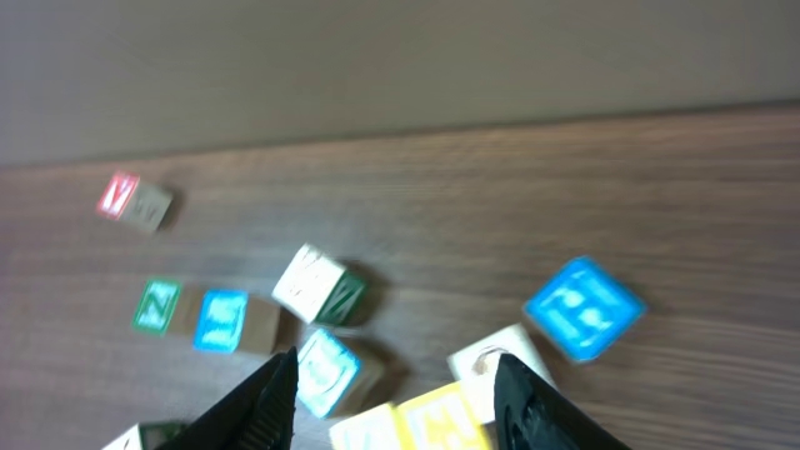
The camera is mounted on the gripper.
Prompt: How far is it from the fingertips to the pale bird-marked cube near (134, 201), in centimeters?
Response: My estimate: 27 centimeters.

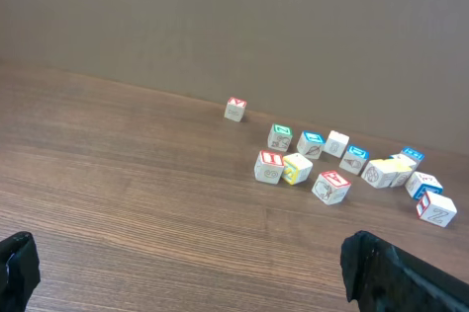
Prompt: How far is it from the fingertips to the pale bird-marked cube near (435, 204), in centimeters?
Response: My estimate: 44 centimeters.

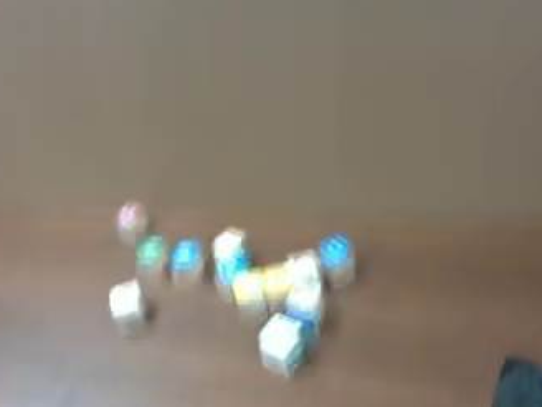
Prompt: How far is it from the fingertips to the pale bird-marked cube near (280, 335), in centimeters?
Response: My estimate: 42 centimeters.

